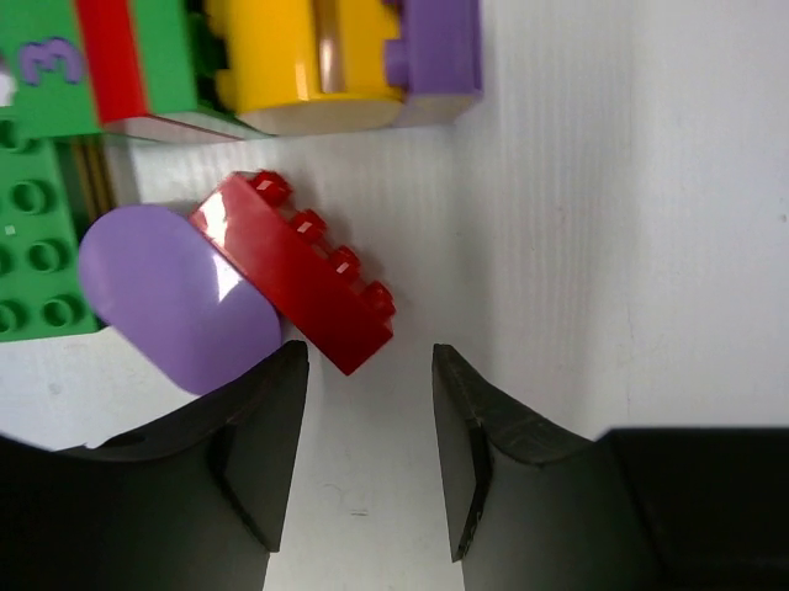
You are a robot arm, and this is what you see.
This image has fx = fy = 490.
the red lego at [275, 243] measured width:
2.5 cm
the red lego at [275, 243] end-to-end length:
6.3 cm
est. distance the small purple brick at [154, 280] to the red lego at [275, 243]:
3.6 cm
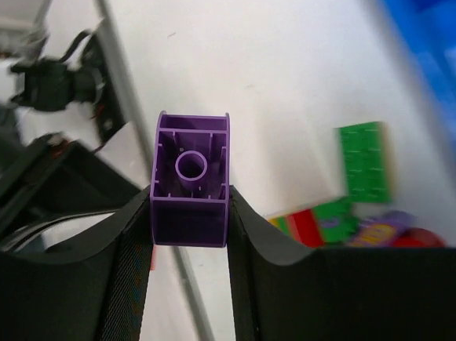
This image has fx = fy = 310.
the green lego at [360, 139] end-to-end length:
6.2 cm
